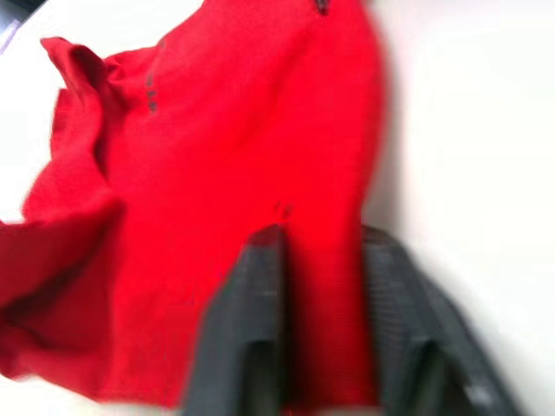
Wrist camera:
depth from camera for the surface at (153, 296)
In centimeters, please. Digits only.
11.6
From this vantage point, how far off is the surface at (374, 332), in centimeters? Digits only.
6.6
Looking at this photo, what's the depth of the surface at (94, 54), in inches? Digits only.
8.8
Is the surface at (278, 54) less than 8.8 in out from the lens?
Yes.
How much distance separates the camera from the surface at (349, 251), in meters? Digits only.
0.075
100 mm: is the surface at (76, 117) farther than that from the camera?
Yes.
